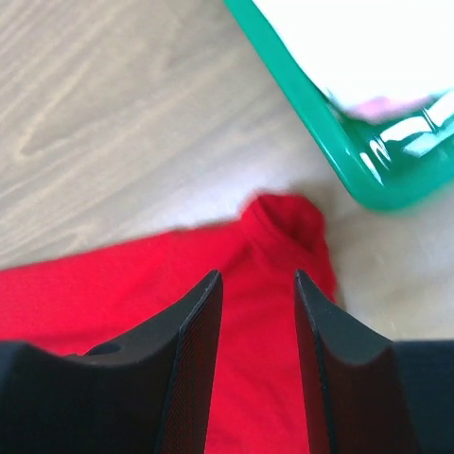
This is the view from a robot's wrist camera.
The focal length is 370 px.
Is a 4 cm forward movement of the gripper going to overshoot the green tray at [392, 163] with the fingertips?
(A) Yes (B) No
(B) No
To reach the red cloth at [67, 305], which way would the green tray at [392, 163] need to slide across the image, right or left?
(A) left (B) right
(A) left
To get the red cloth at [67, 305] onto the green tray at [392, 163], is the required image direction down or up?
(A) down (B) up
(B) up
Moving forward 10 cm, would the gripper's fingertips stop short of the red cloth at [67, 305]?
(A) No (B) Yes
(A) No
